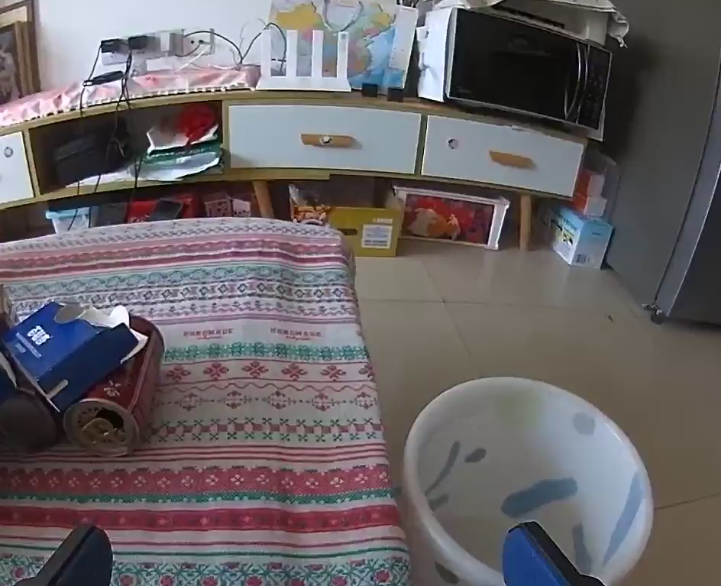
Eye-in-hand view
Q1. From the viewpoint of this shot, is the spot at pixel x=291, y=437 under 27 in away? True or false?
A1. true

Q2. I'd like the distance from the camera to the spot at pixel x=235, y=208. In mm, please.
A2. 1276

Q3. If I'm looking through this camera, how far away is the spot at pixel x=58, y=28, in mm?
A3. 1058

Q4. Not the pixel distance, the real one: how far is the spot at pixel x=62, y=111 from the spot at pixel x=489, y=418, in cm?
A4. 122.0

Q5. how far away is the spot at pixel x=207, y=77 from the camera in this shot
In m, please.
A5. 1.063

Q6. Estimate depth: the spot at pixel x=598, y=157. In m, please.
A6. 1.288

